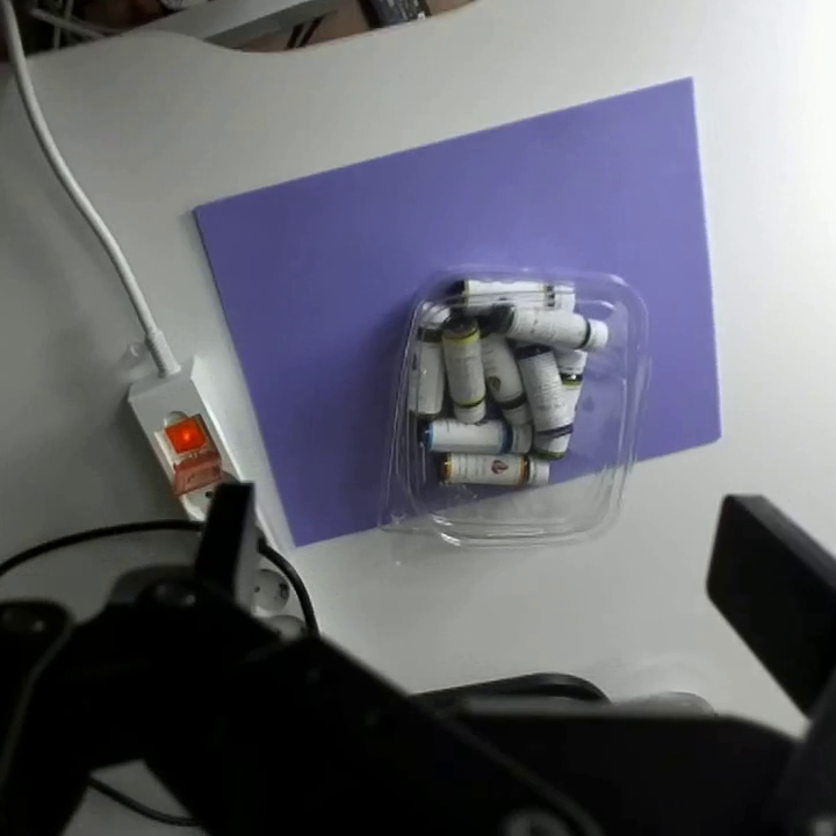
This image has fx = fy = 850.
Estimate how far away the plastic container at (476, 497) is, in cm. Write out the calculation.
Actual size ≈ 18.1 cm
Edge pixels: (391, 396), (640, 419)
Apparent size = √((640 - 391)² + (419 - 396)²) = 250 px
Distance from the camera = focal length × actual size / apparent size = 850 × 18.1 / 250 = 61.5 cm
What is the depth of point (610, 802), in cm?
8.3
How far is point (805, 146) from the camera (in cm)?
56.3
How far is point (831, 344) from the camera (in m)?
0.619
